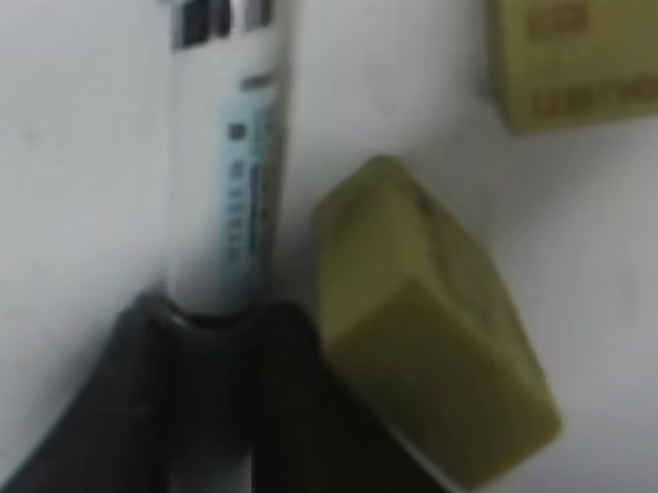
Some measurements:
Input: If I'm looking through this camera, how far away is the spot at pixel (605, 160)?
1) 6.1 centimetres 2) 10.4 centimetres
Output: 2
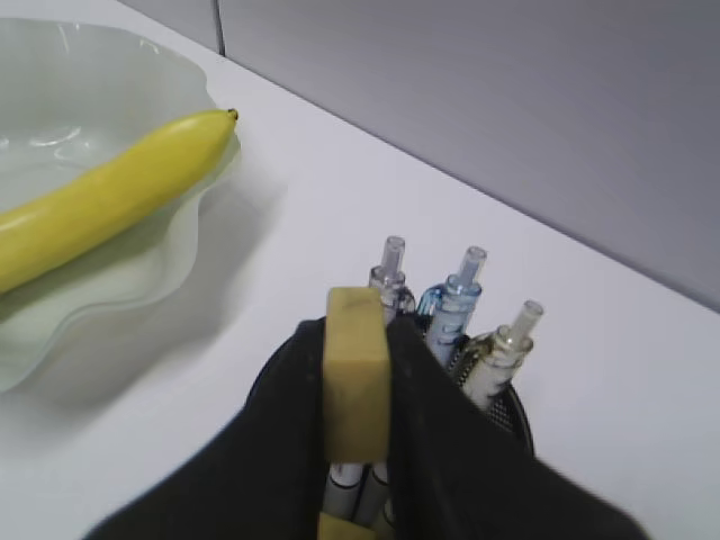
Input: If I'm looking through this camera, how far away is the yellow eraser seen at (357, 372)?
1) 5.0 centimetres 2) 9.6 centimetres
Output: 2
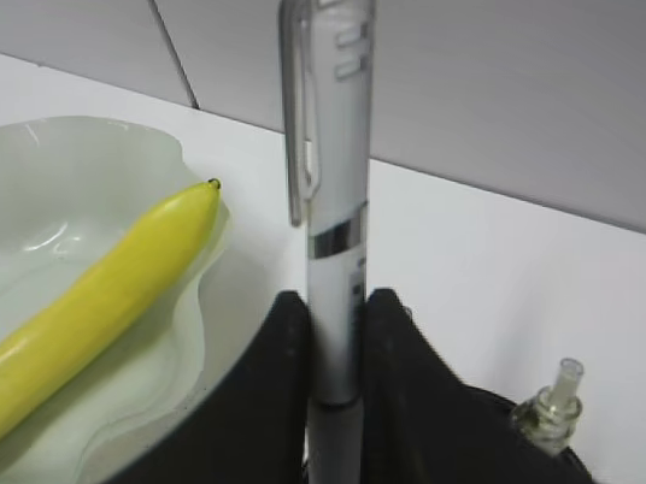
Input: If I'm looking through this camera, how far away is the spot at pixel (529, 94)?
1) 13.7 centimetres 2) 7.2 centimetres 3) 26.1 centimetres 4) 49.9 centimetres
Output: 3
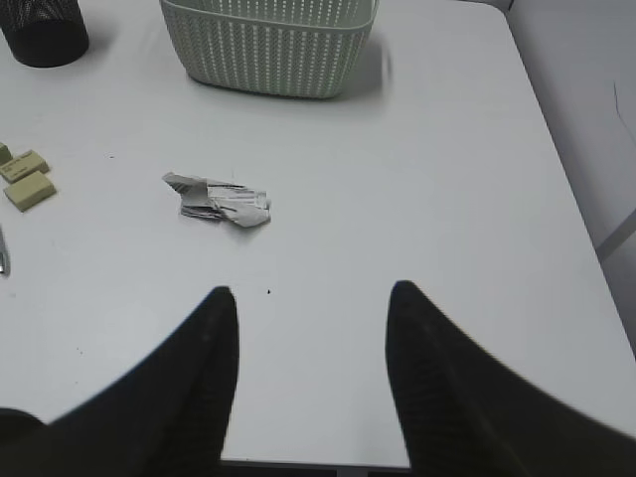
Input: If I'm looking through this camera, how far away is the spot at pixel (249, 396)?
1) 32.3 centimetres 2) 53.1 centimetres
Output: 1
